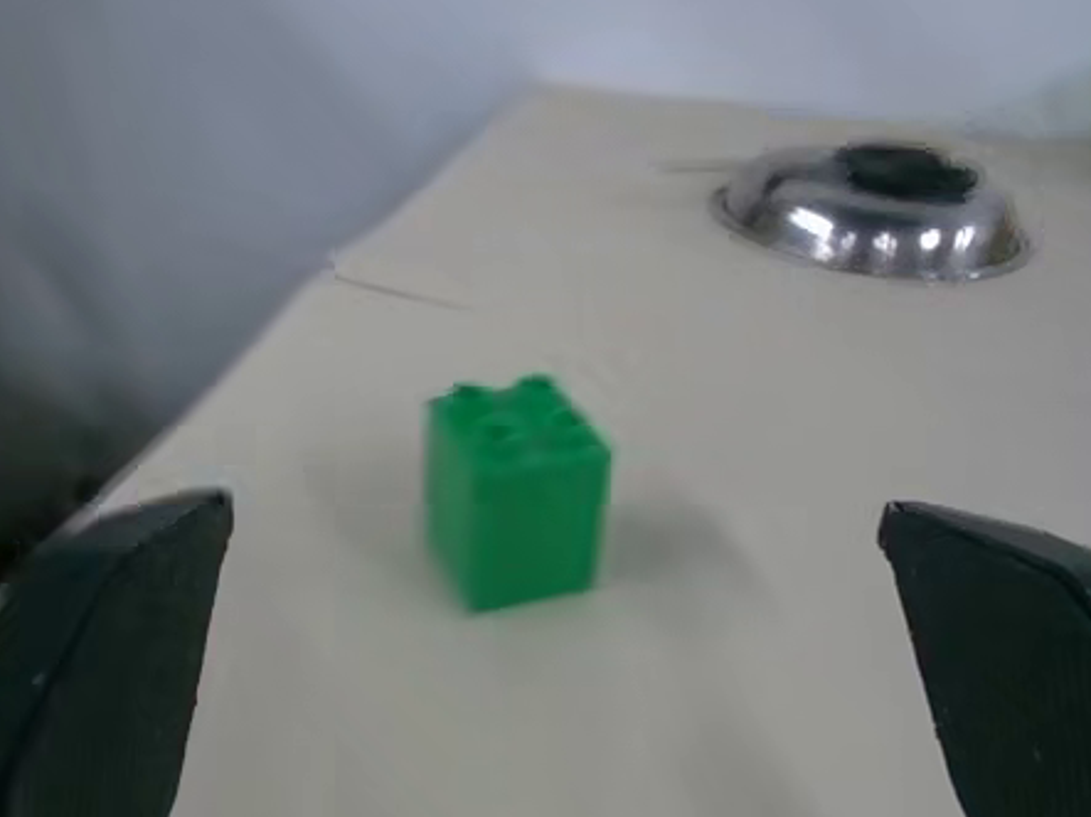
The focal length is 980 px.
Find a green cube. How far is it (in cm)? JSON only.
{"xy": [518, 463], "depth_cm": 23.5}
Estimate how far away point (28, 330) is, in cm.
88.8
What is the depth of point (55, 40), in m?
0.80
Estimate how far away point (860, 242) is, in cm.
46.8
